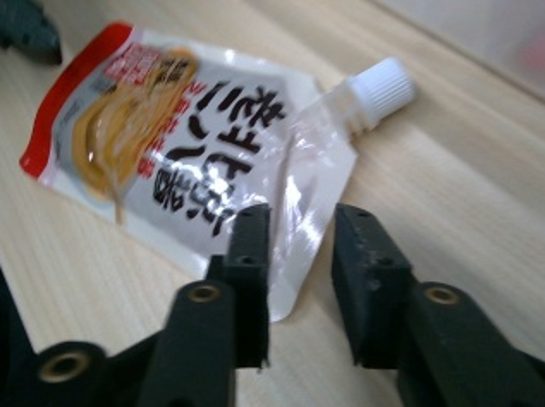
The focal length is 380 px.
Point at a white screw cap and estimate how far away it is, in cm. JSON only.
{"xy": [382, 86], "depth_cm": 12.7}
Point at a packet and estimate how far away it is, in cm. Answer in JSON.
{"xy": [188, 133], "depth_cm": 14.5}
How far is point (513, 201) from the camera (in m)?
0.113
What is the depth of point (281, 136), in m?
0.134
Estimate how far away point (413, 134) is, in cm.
13.1
